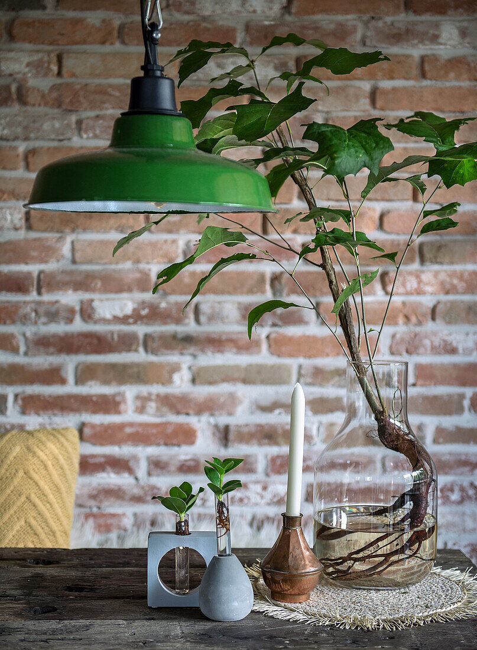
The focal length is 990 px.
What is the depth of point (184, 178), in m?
1.102
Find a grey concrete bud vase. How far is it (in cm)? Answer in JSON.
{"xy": [226, 590], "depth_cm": 134.7}
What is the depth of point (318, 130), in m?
1.173
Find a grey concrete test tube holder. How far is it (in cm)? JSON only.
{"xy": [155, 559], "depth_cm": 140.8}
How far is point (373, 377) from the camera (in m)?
1.437
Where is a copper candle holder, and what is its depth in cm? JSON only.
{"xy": [291, 564], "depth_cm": 138.3}
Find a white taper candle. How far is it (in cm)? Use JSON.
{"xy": [295, 451], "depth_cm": 140.1}
